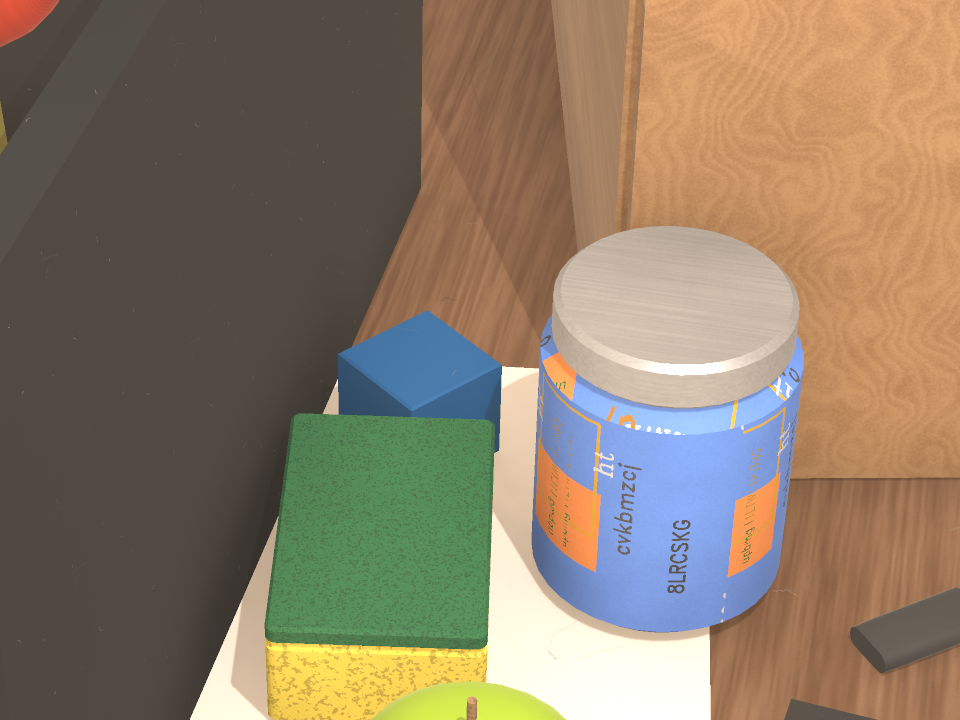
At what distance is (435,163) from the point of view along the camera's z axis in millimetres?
962

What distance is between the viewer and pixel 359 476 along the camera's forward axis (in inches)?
30.17

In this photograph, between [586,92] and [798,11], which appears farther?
[586,92]

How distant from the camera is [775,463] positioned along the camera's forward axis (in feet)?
2.436

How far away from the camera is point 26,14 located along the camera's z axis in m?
0.797

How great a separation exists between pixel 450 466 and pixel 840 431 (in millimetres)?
127

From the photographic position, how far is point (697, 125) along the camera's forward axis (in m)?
0.745

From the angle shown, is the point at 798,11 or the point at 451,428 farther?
the point at 451,428

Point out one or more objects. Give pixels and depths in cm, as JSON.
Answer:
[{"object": "sponge", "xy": [378, 563], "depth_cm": 73.8}]

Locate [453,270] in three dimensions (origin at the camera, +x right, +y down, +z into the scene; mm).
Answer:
(-9, -30, 911)

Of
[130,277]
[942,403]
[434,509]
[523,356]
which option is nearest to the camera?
[130,277]

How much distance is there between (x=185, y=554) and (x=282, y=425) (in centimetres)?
9.4

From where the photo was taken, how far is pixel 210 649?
29.55 inches

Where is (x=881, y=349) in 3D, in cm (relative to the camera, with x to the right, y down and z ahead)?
(11.9, -0.3, 79.6)

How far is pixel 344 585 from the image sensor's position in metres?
0.730

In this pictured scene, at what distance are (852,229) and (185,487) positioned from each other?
0.686 feet

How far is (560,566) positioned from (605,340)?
0.269 feet

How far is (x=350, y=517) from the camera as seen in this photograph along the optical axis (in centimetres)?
75.2
